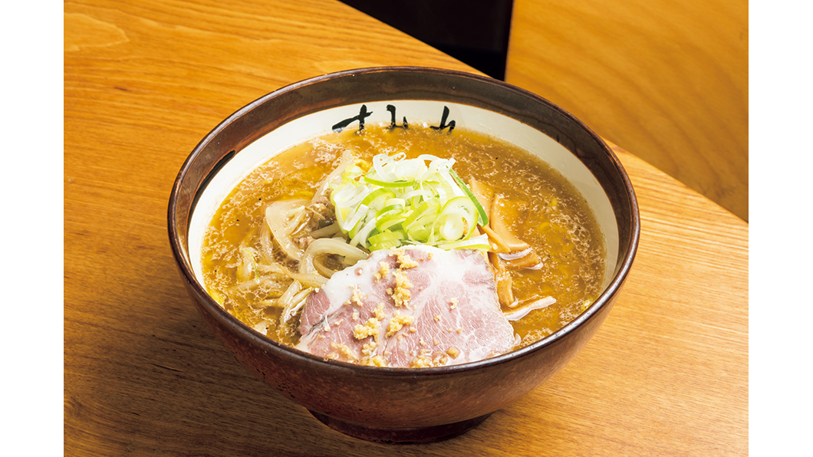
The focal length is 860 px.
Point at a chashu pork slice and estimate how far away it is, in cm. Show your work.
Location: (409, 310)
Edge pixels: (300, 319), (498, 304)
Apparent size = sqrt((498 - 300)**2 + (319 - 304)**2) = 199 px
Physical size ~ 9.0 cm
Distance from the camera = focal length * physical size / apparent size = 860 * 9.0 / 199 = 38.9 cm
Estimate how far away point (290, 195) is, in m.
0.452
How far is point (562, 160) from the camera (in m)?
0.435
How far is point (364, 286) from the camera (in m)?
0.390
